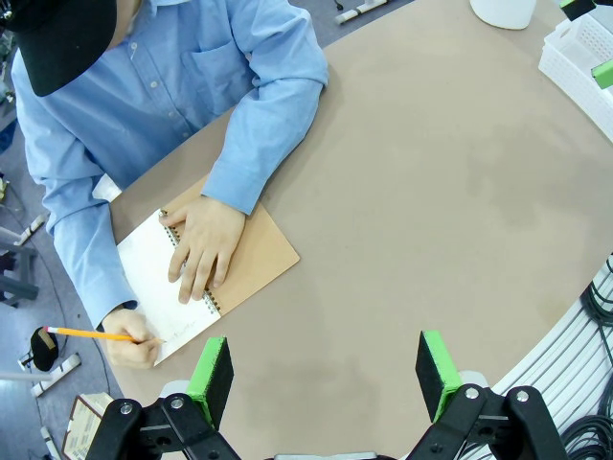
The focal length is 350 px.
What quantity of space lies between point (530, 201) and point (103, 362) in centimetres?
176.3

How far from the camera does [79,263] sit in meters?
0.469

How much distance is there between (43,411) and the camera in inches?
54.87

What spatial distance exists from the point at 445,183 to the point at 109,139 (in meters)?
0.540

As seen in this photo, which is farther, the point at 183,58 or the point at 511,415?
the point at 183,58

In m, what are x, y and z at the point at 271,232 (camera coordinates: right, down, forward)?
(-0.047, -0.003, 0.492)

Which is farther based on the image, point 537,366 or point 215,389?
point 537,366

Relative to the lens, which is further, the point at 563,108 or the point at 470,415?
the point at 563,108

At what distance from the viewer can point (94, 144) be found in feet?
1.640

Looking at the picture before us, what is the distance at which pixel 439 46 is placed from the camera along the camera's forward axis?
53.8 centimetres

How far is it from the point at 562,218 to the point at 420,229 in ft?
0.754

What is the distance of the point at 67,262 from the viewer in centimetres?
47.5

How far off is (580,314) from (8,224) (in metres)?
2.927

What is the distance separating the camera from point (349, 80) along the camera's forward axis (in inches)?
21.49

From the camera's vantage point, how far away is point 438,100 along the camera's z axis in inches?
19.93

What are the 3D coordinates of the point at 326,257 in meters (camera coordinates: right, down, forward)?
(0.029, 0.031, 0.469)

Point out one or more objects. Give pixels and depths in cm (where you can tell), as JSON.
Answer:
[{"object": "notebook", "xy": [158, 278], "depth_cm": 50.3}, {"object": "orange pencil", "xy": [92, 334]}]

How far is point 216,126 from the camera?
565mm
